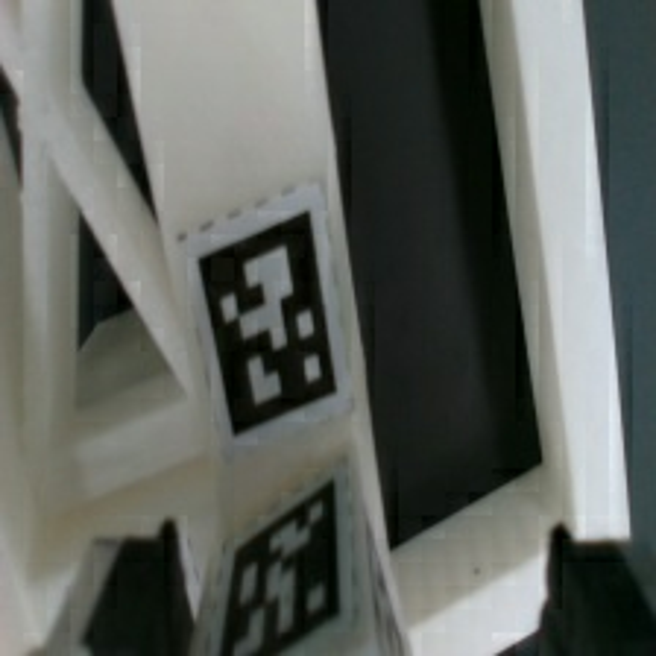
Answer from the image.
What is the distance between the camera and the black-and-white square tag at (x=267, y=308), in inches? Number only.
3

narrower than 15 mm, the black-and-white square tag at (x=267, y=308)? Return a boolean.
false

